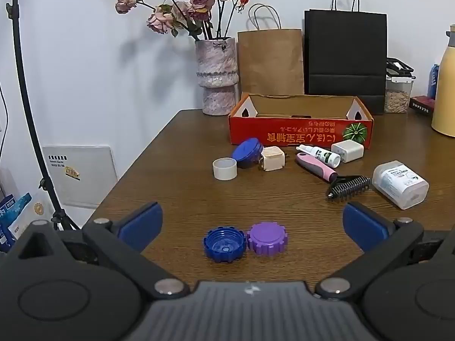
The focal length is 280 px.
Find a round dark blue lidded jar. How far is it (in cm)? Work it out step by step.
Position in the image: (247, 152)
Edges: (236, 162), (261, 144)
Size in the image = √((261 − 236)² + (162 − 144)²) = 31 px
True size ≈ 5.8 cm
Distance from the camera = focal length × true size / size in the image = 280 × 5.8 / 31 = 52.4 cm
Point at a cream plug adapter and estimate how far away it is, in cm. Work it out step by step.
Position in the image: (273, 158)
Edges: (260, 158), (285, 158)
Size in the image = 285 − 260 = 25 px
True size ≈ 4.8 cm
Distance from the camera = focal length × true size / size in the image = 280 × 4.8 / 25 = 53.8 cm
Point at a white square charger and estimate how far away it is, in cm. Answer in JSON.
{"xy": [348, 151], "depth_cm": 54.0}
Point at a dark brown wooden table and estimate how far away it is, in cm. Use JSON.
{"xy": [187, 184], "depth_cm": 49.8}
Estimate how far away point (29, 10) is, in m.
0.85
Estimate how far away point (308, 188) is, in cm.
47.2
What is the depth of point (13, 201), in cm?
118.4
